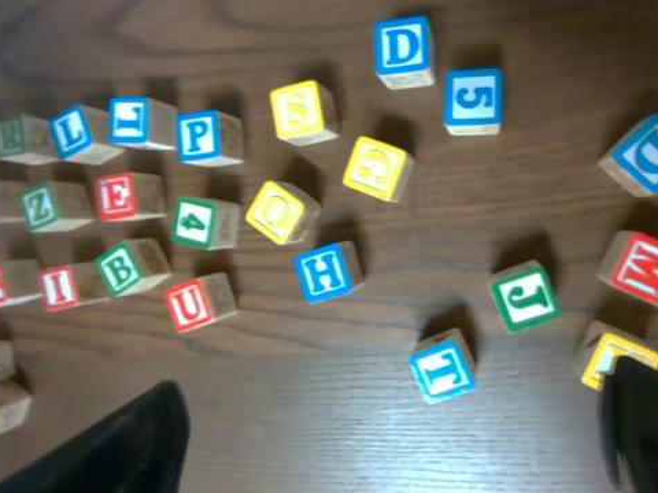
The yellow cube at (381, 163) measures 4 cm across.
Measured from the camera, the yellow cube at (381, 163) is 25 cm away.
